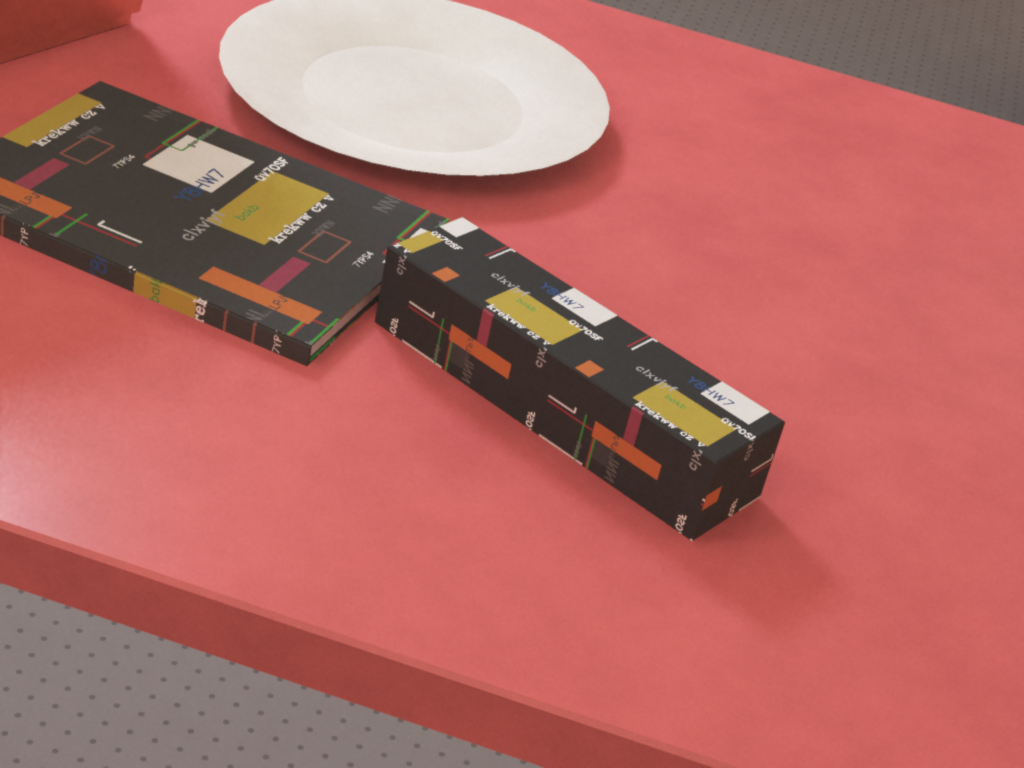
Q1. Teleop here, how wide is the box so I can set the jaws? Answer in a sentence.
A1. Edge to edge, the box spans 6 cm.

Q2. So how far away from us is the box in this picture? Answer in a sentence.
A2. The box has a depth from the camera of 74 cm.

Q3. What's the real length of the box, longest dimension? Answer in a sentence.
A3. Taking its longest dimension, the box measures about 19 cm.

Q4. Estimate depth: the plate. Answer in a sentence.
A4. The camera's distance to the plate comes out to 100 cm.

